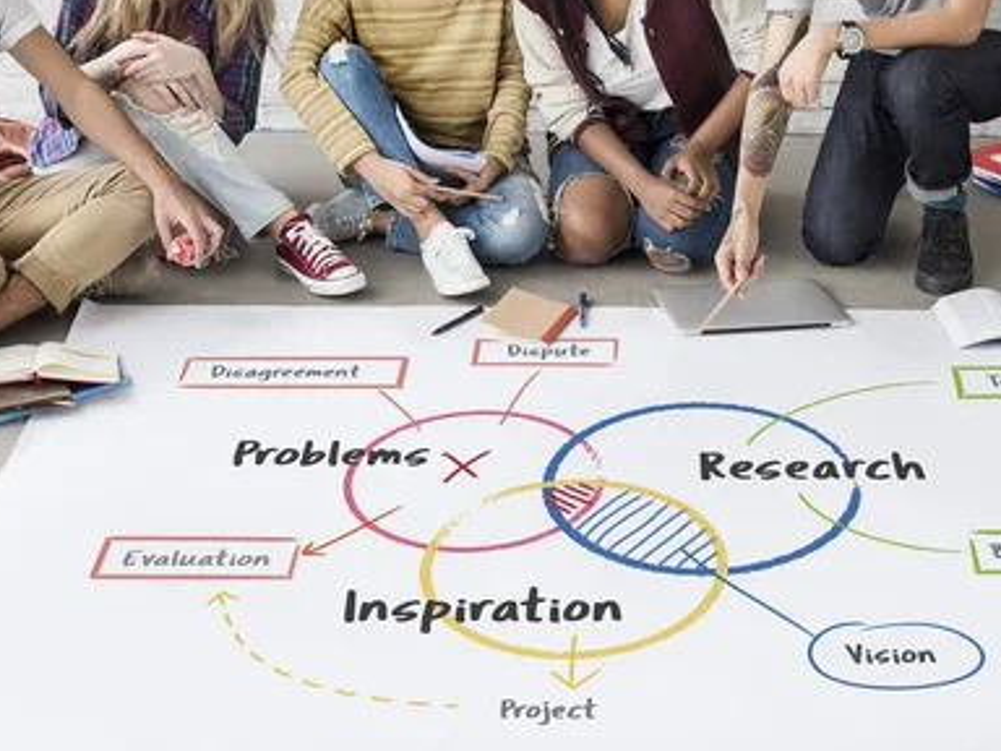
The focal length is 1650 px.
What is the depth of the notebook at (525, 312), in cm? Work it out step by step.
Edge pixels: (492, 306), (567, 327)
Physical size across the line of sight: about 13.1 cm
Size in pixels = sqrt((567 - 492)^2 + (327 - 306)^2) = 78 px
Depth = focal length * physical size / size in pixels = 1650 * 13.1 / 78 = 277.1 cm
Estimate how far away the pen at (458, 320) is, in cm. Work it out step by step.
Edge pixels: (432, 335), (485, 305)
Physical size across the line of sight: about 10.4 cm
Size in pixels = sqrt((485 - 432)^2 + (335 - 305)^2) = 61 px
Depth = focal length * physical size / size in pixels = 1650 * 10.4 / 61 = 281.3 cm
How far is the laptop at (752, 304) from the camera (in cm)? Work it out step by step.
Edge pixels: (662, 310), (838, 300)
Physical size across the line of sight: about 29.7 cm
Size in pixels = sqrt((838 - 662)^2 + (310 - 300)^2) = 176 px
Depth = focal length * physical size / size in pixels = 1650 * 29.7 / 176 = 278.4 cm
